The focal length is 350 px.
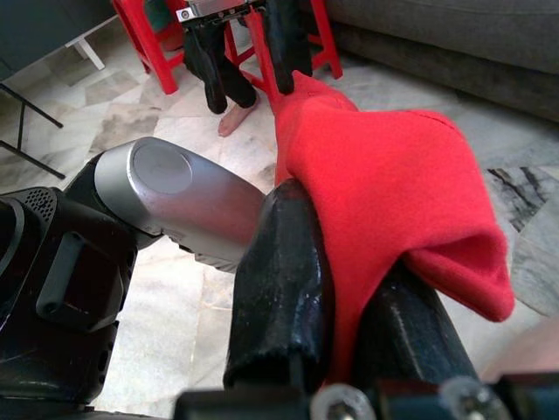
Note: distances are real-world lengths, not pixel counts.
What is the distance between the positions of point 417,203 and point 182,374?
2.933 feet

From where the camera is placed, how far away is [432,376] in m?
0.069

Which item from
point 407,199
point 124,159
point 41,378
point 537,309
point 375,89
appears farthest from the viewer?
point 375,89

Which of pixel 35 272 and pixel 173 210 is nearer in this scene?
pixel 35 272

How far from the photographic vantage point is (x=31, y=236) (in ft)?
0.596

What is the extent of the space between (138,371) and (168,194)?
757 mm

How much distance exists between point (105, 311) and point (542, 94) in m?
1.042

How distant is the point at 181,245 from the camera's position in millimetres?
321

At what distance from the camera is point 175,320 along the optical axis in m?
0.908

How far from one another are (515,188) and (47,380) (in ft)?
3.373

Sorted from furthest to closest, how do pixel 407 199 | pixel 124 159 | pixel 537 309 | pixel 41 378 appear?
pixel 537 309 > pixel 124 159 > pixel 41 378 > pixel 407 199

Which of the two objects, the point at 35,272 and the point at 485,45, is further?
the point at 485,45

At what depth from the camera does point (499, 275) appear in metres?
0.061

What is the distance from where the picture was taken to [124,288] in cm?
24.1

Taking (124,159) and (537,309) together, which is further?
(537,309)

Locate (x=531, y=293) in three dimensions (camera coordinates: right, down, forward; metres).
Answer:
(0.545, 0.189, 0.761)

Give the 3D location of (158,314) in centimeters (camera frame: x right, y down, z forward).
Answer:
(-31.5, 28.6, 93.2)

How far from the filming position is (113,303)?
0.212m

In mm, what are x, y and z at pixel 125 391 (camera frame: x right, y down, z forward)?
(-362, 438, 836)

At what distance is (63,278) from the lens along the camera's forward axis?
0.600 feet

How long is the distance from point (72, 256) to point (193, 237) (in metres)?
0.118

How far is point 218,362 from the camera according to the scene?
32.05 inches

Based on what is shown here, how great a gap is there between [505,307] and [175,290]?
3.208ft
